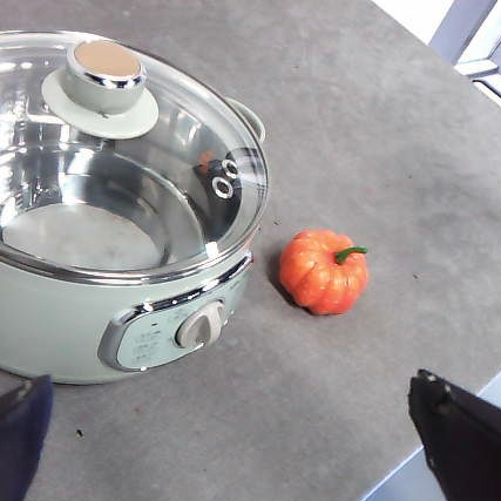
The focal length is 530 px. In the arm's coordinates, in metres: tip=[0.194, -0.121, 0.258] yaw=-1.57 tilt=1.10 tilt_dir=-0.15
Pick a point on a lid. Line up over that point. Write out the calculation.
Lid: at (79, 151)
Where the gripper would land: below the image
Gap right in the image ≈ -0.084 m
Gap up in the image ≈ 0.316 m
Image right, in the arm's axes = (cos(yaw), sin(yaw)) = (cos(-1.57), sin(-1.57)) = (0.001, -1.000)
Image up, in the arm's axes = (-sin(yaw), cos(yaw)) = (1.000, 0.001)
Move = gap right × image right + gap up × image up = -0.084 × (0.001, -1.000) + 0.316 × (1.000, 0.001) = (0.316, 0.084) m
Goal = tip + move = (0.194, -0.121) + (0.316, 0.084) = (0.510, -0.037) m
Distance to move = √(0.316² + 0.084²) = 0.327 m
Lined up before moving (within 0.02 m)? 0.327 ≥ 0.02, so no
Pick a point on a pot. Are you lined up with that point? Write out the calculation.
Pot: at (25, 318)
Where the gripper would land: below the image
Gap right in the image ≈ -0.080 m
Gap up in the image ≈ 0.121 m
Image right, in the arm's axes = (cos(yaw), sin(yaw)) = (cos(-1.57), sin(-1.57)) = (0.001, -1.000)
Image up, in the arm's axes = (-sin(yaw), cos(yaw)) = (1.000, 0.001)
Move = gap right × image right + gap up × image up = -0.080 × (0.001, -1.000) + 0.121 × (1.000, 0.001) = (0.121, 0.080) m
Goal = tip + move = (0.194, -0.121) + (0.121, 0.080) = (0.315, -0.041) m
Distance to move = √(0.121² + 0.080²) = 0.145 m
Lined up (within 0.02 m)? 0.145 ≥ 0.02, so no
